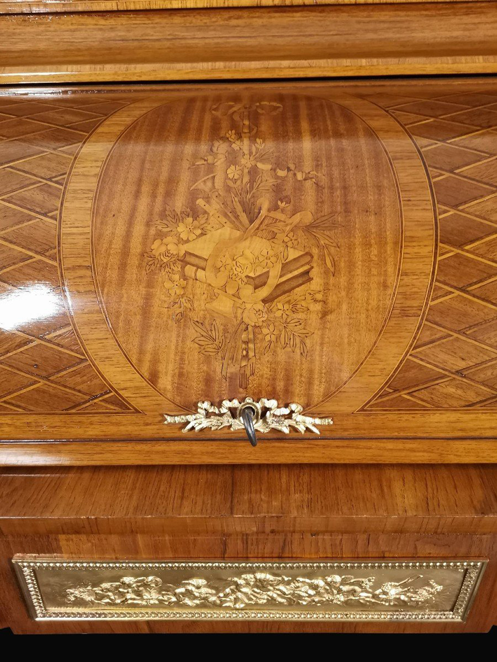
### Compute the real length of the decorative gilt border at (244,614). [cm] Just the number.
39.5

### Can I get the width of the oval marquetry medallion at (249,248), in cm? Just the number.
28.1

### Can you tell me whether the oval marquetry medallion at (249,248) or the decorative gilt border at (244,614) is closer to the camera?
oval marquetry medallion

